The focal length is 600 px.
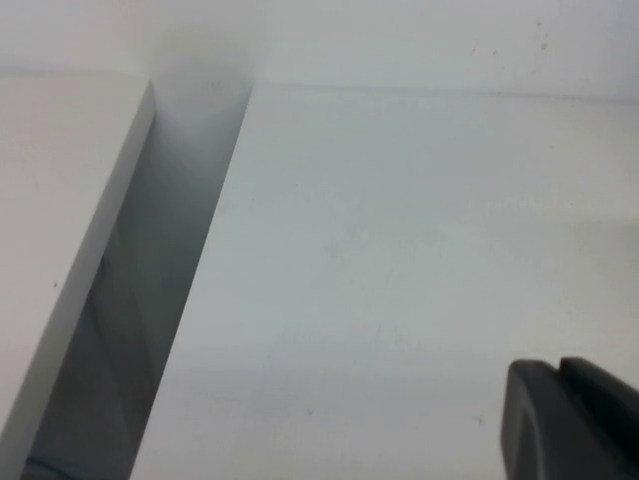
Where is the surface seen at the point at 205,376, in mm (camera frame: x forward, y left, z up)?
(304, 56, -65)

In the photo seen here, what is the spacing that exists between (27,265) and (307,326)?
0.562 ft

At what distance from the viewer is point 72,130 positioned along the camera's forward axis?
475mm

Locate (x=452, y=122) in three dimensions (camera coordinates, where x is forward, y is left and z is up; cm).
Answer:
(51.5, -11.7, 10.7)

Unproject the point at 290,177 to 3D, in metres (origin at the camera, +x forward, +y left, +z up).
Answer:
(0.442, 0.019, 0.052)

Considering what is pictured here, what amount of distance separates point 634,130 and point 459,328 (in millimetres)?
301

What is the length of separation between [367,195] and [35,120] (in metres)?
0.273

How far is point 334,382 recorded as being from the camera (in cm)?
30.6

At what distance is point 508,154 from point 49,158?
1.148 ft

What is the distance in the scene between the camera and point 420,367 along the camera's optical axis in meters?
0.316

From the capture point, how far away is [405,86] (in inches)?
21.63

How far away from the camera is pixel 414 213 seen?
416mm

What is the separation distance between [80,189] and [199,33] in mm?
184

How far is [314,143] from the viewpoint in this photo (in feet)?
1.571

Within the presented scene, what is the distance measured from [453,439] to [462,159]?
25.0 centimetres

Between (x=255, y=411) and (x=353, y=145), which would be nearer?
(x=255, y=411)

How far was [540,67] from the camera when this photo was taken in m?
0.538

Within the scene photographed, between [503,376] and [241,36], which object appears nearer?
[503,376]

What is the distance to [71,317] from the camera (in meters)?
0.357

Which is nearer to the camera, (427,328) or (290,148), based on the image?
(427,328)

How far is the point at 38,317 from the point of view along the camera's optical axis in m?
0.331
